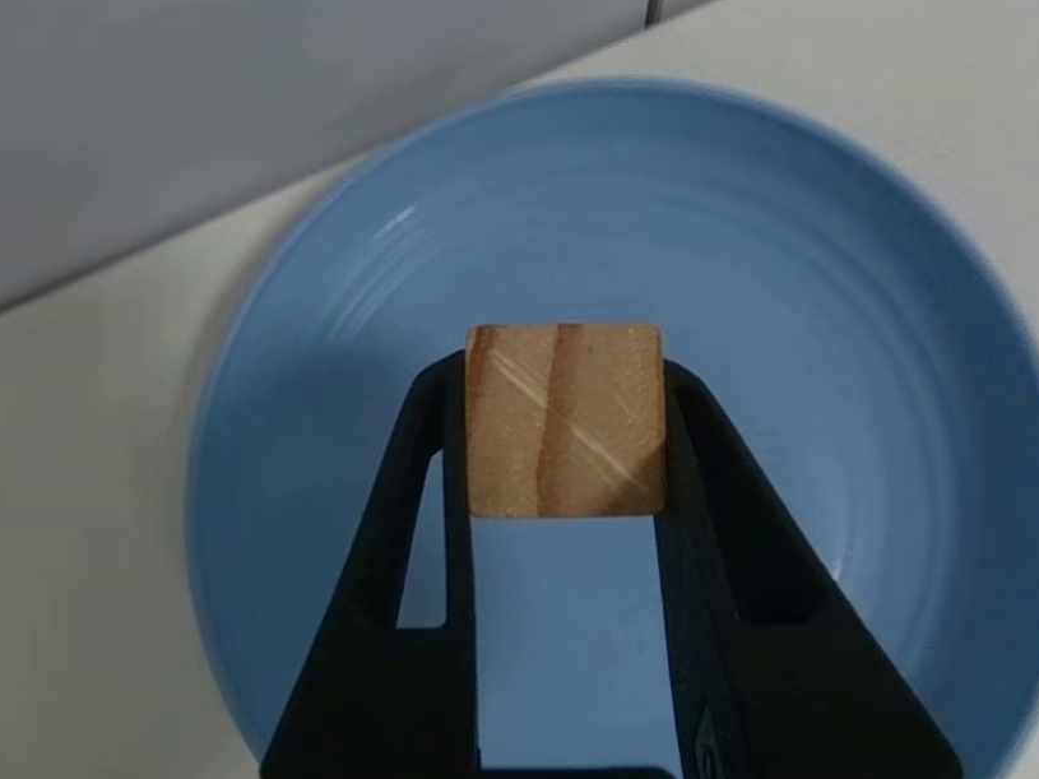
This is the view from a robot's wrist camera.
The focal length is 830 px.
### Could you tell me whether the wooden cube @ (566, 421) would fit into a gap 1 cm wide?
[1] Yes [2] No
2

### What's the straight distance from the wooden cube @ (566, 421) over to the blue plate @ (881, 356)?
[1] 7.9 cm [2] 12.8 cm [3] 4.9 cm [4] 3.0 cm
2

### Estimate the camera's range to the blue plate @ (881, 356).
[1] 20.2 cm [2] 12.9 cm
1

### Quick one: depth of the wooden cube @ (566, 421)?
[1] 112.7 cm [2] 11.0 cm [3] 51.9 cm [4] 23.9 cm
2

